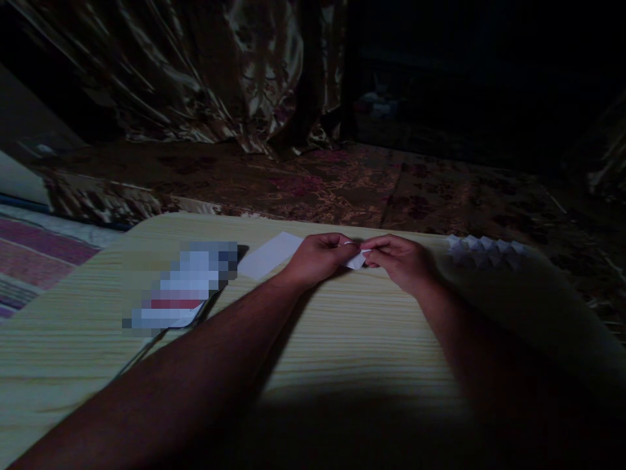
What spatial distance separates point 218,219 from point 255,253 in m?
0.14

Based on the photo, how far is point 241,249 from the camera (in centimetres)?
38.9

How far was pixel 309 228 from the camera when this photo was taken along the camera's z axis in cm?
43.2

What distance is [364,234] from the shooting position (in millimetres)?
405

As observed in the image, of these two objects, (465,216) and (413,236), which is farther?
(465,216)

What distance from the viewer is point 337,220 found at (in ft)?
2.31

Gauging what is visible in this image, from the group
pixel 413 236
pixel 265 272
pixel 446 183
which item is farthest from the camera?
pixel 446 183

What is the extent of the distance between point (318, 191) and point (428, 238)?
555 millimetres

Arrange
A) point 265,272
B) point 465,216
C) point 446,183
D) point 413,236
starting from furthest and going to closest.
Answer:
point 446,183 → point 465,216 → point 413,236 → point 265,272

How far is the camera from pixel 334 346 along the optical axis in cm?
25.0

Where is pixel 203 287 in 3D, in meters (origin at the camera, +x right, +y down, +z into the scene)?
(-0.152, 0.101, 0.345)

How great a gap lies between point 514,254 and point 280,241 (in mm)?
463

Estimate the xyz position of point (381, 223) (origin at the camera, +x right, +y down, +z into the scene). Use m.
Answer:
(0.235, -0.055, 0.683)

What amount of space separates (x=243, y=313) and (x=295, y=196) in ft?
2.15

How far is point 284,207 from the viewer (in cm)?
76.4

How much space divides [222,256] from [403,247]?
28.0 cm

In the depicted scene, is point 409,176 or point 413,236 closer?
point 413,236

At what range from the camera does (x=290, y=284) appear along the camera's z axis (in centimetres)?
25.8

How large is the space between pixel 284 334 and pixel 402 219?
60.4 centimetres

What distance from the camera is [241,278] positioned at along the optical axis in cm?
33.8

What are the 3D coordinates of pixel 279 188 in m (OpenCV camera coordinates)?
(-0.122, -0.244, 0.867)

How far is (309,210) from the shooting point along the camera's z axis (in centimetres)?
74.9
